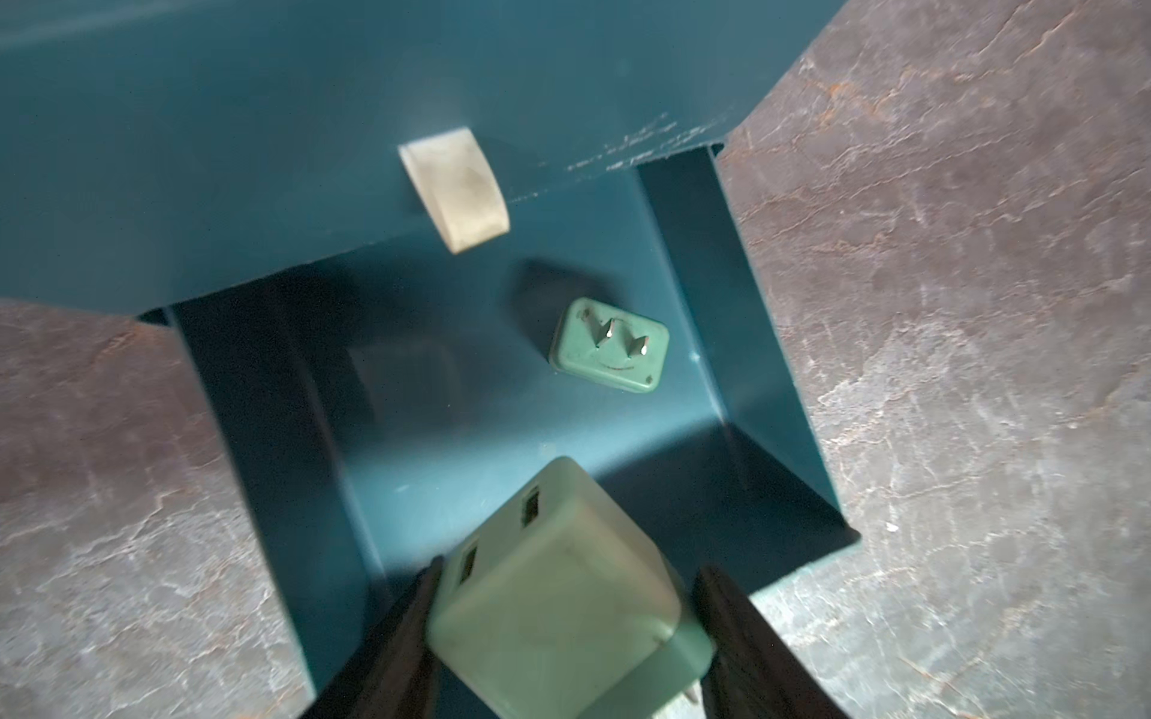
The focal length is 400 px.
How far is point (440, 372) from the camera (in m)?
0.187
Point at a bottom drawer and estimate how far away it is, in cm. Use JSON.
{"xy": [393, 405], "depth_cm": 18.4}
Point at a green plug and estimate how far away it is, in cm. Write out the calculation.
Location: (609, 346)
Endpoints: (557, 329), (664, 363)
Apparent size = √((664 - 557)² + (363 - 329)²) = 112 px
Actual size ≈ 4.3 cm
Depth = focal length × actual size / apparent size = 400 × 4.3 / 112 = 15.4 cm
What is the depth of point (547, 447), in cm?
19.2
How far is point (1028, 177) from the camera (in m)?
0.238
